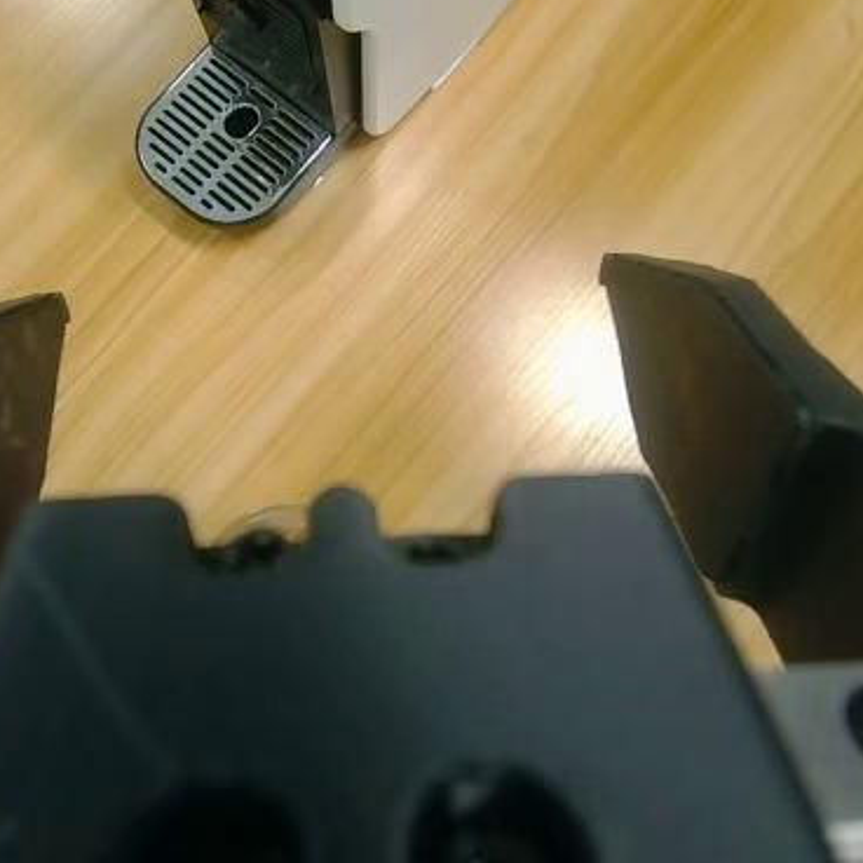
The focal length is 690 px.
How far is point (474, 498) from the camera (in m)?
0.331
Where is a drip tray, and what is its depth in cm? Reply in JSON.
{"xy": [228, 146], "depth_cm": 34.6}
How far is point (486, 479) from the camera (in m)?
0.332
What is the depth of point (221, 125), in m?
0.347
